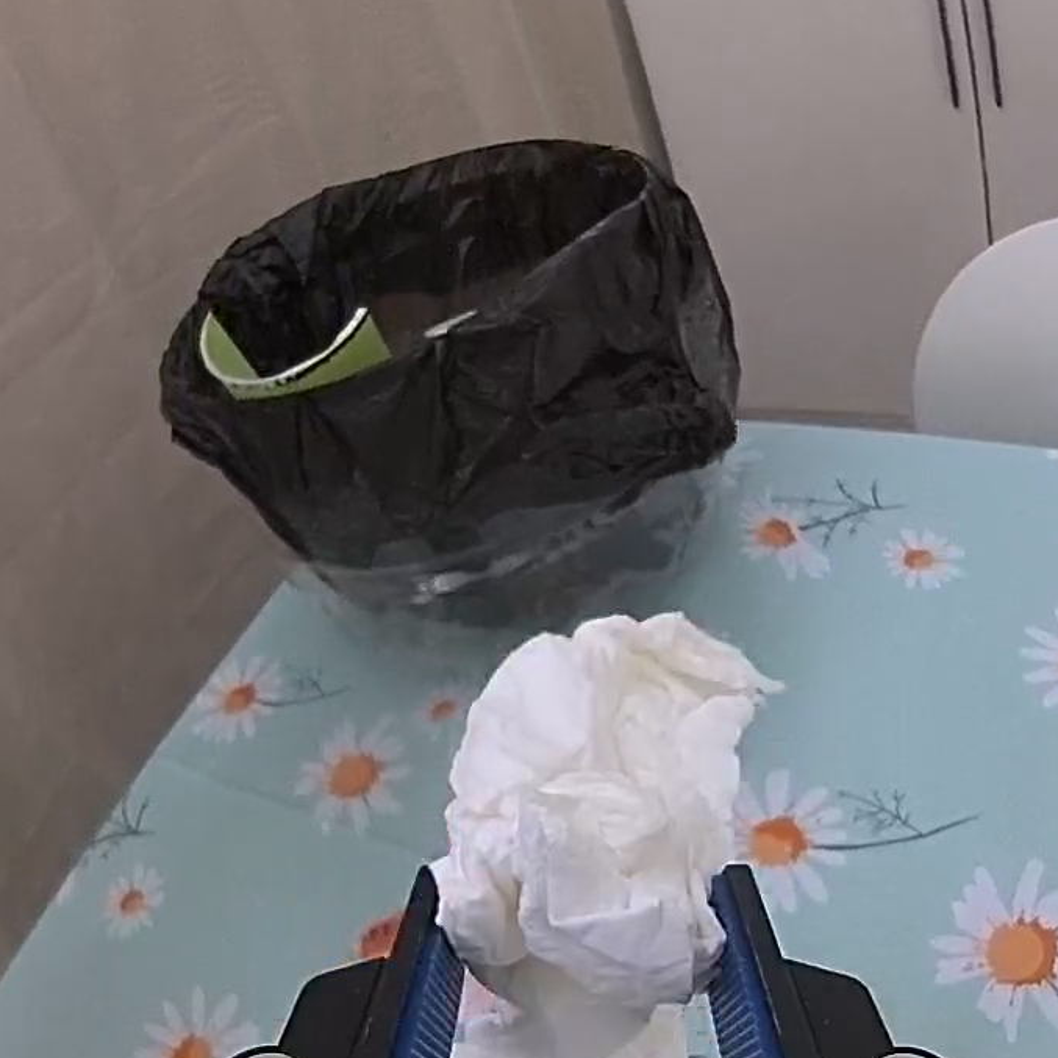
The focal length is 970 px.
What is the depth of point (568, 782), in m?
0.110
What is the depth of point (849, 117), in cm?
121.8
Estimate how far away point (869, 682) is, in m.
0.401
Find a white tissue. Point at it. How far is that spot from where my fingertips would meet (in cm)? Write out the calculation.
Where the fingertips would meet: pixel (576, 923), depth ≈ 12.9 cm
White tissue: pixel (593, 779), depth ≈ 11.2 cm
Forward = object depth − fingertip depth = 11.2 − 12.9 = -1.7 cm
Right of the fingertips ≈ 0.2 cm
Down from the fingertips ≈ -2.2 cm
Total distance = √(forward² + right² + down²) = √((-1.7)² + 0.2² + (-2.2)²) = 2.8 cm
